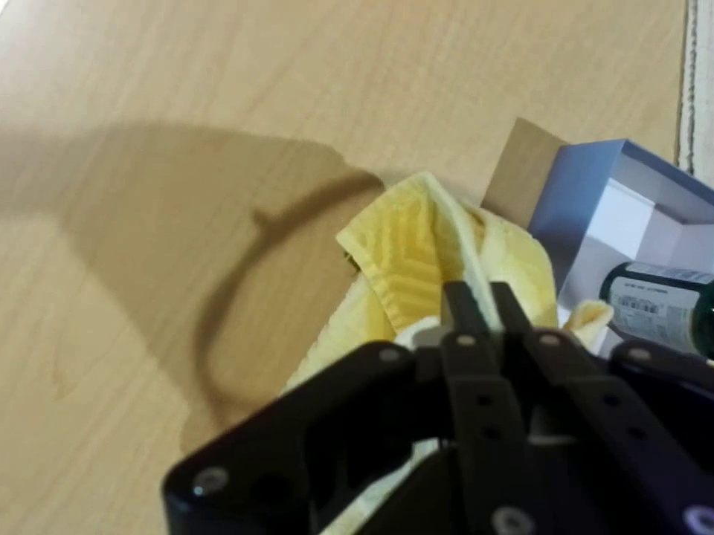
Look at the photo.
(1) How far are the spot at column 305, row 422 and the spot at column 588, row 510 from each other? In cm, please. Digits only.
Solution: 4.8
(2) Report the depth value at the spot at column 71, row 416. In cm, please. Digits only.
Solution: 27.9
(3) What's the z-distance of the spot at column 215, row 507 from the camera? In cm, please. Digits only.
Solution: 8.1
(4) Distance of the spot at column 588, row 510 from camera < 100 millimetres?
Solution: yes
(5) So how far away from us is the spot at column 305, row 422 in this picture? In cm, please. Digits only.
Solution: 9.9
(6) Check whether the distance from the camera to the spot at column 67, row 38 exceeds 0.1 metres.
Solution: yes
